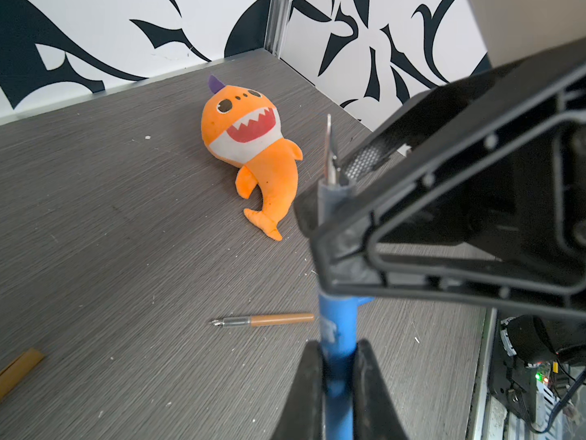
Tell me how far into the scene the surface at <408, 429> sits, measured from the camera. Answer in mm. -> 323
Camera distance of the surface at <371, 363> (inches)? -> 3.2
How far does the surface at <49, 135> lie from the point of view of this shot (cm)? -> 42.8
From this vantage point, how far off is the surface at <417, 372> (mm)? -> 359
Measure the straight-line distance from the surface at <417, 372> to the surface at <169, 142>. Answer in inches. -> 19.4
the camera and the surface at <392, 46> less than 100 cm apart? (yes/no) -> Yes
